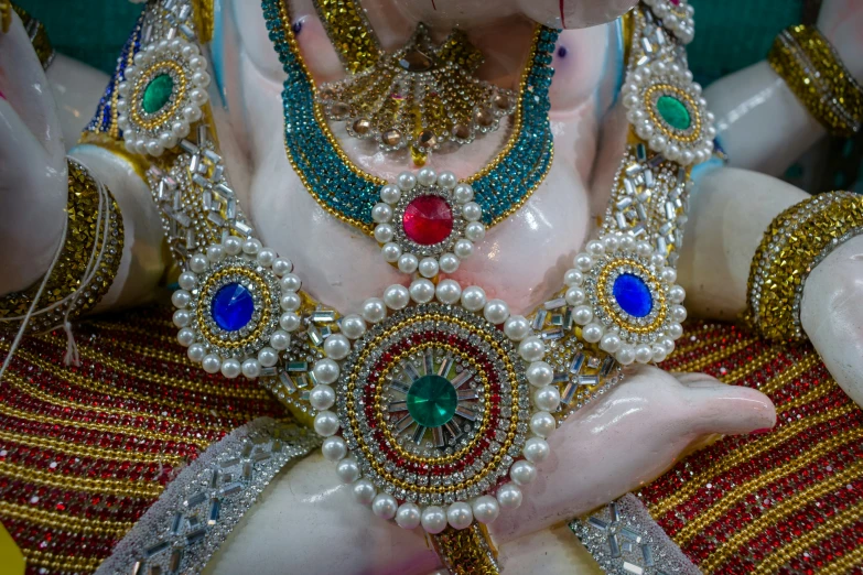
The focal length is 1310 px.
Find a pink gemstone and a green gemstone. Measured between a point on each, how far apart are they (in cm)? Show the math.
Pink gemstone: at (428, 220), depth ≈ 44.9 cm
Green gemstone: at (432, 401), depth ≈ 44.1 cm
Offset in the image plane ≈ 6.1 cm
Depth offset = 44.9 − 44.1 = 0.8 cm
Distance = √(offset in the image plane² + depth offset²) = √(6.1² + 0.8²) = 6.2 cm
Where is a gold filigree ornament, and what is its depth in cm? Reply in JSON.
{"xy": [420, 97], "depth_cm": 47.1}
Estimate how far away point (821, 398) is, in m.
0.502
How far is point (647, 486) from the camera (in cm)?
47.8
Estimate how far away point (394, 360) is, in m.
0.446
